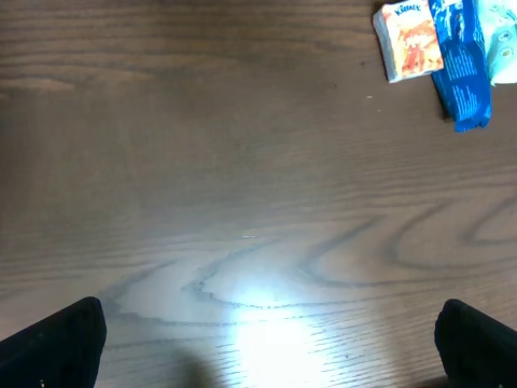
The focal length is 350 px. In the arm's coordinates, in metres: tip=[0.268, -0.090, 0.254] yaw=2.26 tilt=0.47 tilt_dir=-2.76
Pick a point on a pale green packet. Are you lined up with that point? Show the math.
Pale green packet: at (514, 23)
Where the gripper would land: (227, 224)
Error right in the picture ~ 0.303 m
Error up in the picture ~ 0.218 m
Picture right, in the arm's axes = (cos(yaw), sin(yaw)) = (cos(2.26), sin(2.26)) = (-0.636, 0.772)
Picture up, in the arm's axes = (-sin(yaw), cos(yaw)) = (-0.772, -0.636)
Move = error right * picture right + error up * picture up = 0.303 * (-0.636, 0.772) + 0.218 * (-0.772, -0.636) = (-0.361, 0.095) m
Goal = tip + move = (0.268, -0.090) + (-0.361, 0.095) = (-0.093, 0.005) m
Distance to move = sqrt((-0.361)**2 + 0.095**2) = 0.373 m
Lined up (within 0.02 m)? 0.373 >= 0.02, so no
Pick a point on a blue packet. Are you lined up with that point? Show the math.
Blue packet: at (461, 81)
Where the gripper would land: (227, 224)
Error right in the picture ~ 0.240 m
Error up in the picture ~ 0.152 m
Picture right, in the arm's axes = (cos(yaw), sin(yaw)) = (cos(2.26), sin(2.26)) = (-0.636, 0.772)
Picture up, in the arm's axes = (-sin(yaw), cos(yaw)) = (-0.772, -0.636)
Move = error right * picture right + error up * picture up = 0.240 * (-0.636, 0.772) + 0.152 * (-0.772, -0.636) = (-0.270, 0.089) m
Goal = tip + move = (0.268, -0.090) + (-0.270, 0.089) = (-0.002, -0.001) m
Distance to move = sqrt((-0.270)**2 + 0.089**2) = 0.284 m
Lined up (within 0.02 m)? 0.284 >= 0.02, so no
